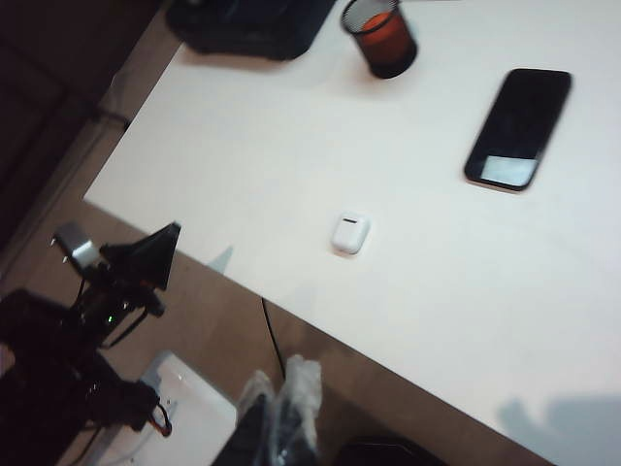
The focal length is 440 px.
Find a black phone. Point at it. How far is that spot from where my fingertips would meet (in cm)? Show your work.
Where the fingertips would meet: at (274, 403), depth ≈ 9.6 cm
Black phone: at (507, 152), depth ≈ 54.2 cm
Ahead = object depth − fingertip depth = 54.2 − 9.6 = 44.6 cm
Right of the fingertips ≈ 24.4 cm
Down from the fingertips ≈ -13.3 cm
Straight-line distance = √(ahead² + right² + down²) = √(44.6² + 24.4² + (-13.3)²) = 52.5 cm
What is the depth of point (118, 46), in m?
2.802
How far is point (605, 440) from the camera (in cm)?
39.2
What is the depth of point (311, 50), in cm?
83.2
